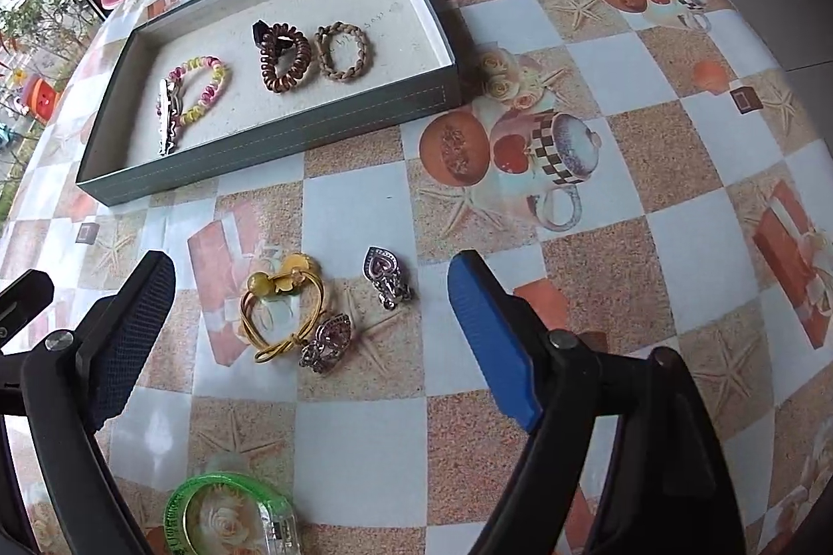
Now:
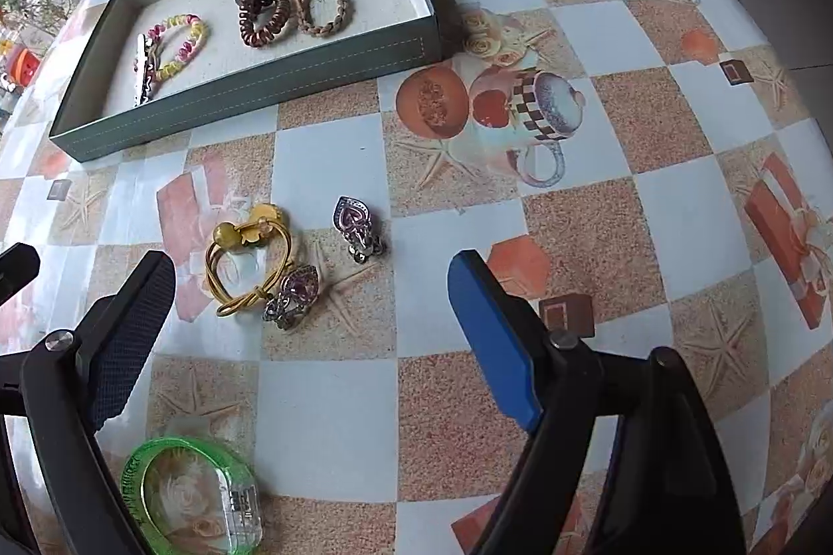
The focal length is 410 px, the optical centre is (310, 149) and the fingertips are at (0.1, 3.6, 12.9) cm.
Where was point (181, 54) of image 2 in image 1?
[203, 99]
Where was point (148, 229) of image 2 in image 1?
[181, 276]
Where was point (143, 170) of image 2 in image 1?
[172, 216]
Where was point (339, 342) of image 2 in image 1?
[371, 383]
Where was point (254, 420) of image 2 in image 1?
[292, 456]
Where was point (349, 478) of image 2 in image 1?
[382, 506]
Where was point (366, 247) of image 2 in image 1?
[395, 295]
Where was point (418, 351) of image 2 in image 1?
[445, 390]
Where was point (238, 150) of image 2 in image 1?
[267, 198]
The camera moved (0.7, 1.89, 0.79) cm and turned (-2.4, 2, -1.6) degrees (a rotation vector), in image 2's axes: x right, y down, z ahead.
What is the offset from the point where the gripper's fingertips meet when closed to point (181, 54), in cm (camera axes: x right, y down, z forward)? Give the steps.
Match in image 1: (203, 99)
Lens distortion: too large to triangulate
Depth ≈ 30.9 cm
Right of the camera ≈ -10.3 cm
Down from the camera ≈ -7.5 cm
From the fingertips = (right, down, depth) − fingertips = (-10.3, -7.5, 30.9) − (0.1, 3.6, 12.9) = (-10.4, -11.1, 18.0) cm
Between the fingers? no
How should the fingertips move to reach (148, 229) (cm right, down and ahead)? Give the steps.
Match in image 1: (181, 276)
Lens distortion: too large to triangulate
Depth ≈ 23.7 cm
Right of the camera ≈ -10.0 cm
Down from the camera ≈ 5.0 cm
From the fingertips = (right, down, depth) − fingertips = (-10.0, 5.0, 23.7) − (0.1, 3.6, 12.9) = (-10.1, 1.4, 10.8) cm
Between the fingers? no
